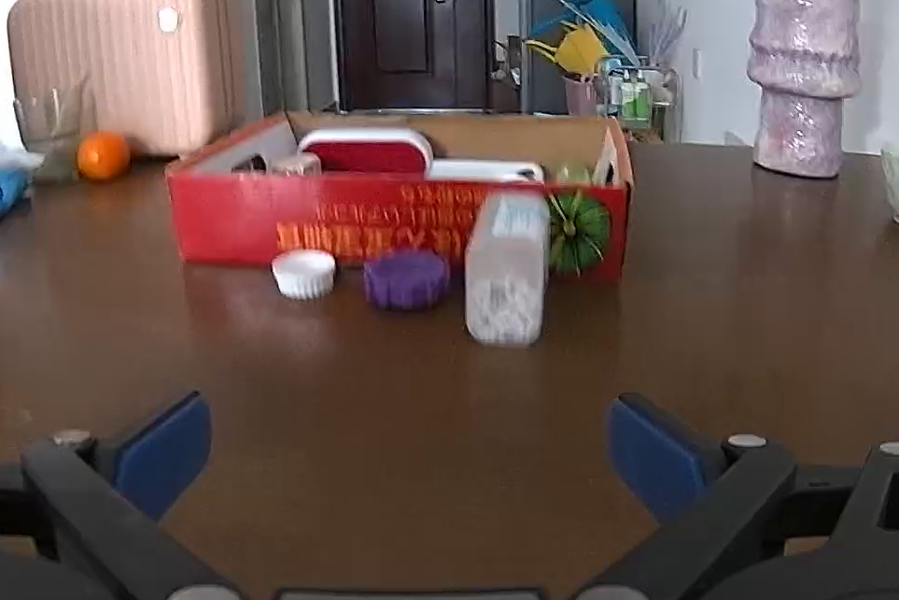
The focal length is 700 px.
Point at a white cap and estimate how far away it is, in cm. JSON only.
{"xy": [303, 272], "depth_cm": 44.1}
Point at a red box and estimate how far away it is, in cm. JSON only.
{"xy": [231, 213], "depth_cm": 47.6}
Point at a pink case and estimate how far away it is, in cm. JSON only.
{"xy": [153, 32], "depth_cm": 74.8}
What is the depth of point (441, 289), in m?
0.421
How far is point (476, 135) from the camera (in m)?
0.645
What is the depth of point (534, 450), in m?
0.289
